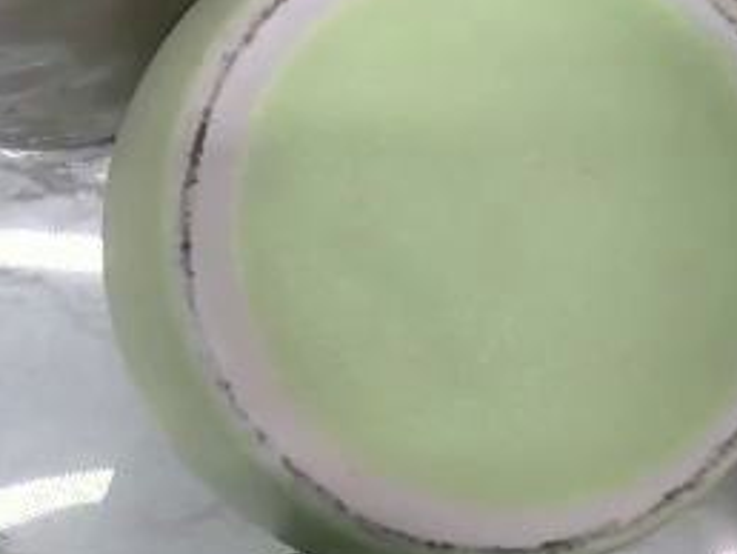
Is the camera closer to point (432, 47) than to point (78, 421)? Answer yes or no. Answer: yes
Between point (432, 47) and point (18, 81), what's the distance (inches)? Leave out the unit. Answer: 2.7
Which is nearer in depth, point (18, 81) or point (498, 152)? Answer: point (498, 152)
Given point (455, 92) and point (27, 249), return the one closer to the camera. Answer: point (455, 92)
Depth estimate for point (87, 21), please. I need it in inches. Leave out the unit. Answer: 5.1
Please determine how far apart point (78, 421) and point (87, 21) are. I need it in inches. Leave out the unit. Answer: 3.5
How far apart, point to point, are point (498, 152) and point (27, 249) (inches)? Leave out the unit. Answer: 4.8
